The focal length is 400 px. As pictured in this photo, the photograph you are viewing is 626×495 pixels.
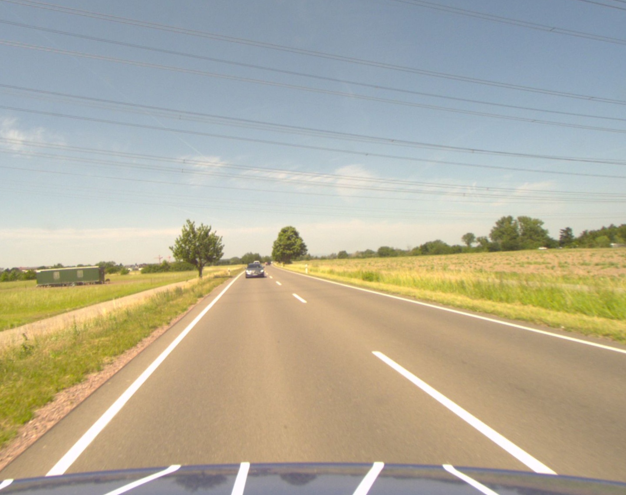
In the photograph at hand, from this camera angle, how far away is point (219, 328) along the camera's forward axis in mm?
9857

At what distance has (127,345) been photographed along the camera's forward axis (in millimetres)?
7945

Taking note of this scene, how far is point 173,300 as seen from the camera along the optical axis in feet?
57.8

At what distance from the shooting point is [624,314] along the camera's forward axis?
10.4m

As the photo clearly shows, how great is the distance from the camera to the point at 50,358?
22.6 ft

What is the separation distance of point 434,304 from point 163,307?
10298mm

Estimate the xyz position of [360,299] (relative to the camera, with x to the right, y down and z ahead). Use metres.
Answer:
(1.67, 2.05, 15.95)

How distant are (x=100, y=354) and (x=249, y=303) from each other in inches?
335

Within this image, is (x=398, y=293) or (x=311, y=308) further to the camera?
(x=398, y=293)

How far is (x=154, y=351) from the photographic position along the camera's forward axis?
23.4 feet

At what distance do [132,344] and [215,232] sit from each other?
34.4m

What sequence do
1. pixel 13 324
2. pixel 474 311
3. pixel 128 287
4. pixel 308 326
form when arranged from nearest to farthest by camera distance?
pixel 308 326 → pixel 474 311 → pixel 13 324 → pixel 128 287

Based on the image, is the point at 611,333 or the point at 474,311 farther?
the point at 474,311

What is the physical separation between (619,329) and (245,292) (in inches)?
611

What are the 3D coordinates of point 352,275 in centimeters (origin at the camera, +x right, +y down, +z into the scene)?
(279, 222, 3293)

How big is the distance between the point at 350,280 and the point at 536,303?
16729 millimetres

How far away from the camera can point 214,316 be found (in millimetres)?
11840

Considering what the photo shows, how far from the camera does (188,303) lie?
15605 millimetres

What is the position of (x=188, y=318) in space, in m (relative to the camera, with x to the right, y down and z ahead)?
(-3.86, 2.15, 11.45)

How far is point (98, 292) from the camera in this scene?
36.5 m

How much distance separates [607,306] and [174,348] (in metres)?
9.96

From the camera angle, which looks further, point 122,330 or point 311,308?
point 311,308

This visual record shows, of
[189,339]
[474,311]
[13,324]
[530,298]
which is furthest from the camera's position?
[13,324]
